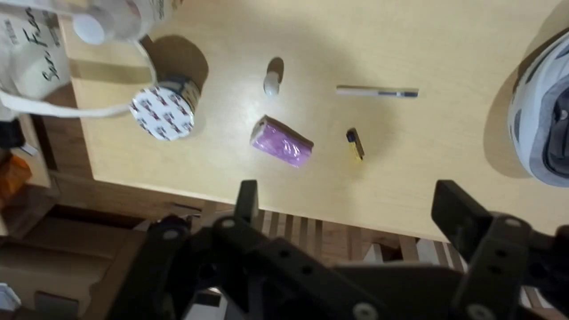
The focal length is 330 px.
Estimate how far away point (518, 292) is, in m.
0.075
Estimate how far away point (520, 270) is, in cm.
8.5
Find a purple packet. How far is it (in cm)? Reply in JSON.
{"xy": [282, 144], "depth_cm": 62.0}
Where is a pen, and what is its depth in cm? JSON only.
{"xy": [376, 92], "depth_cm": 56.2}
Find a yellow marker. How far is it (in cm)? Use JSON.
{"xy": [354, 144], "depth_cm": 62.2}
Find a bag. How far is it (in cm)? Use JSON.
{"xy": [35, 58], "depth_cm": 58.1}
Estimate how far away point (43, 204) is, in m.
1.864
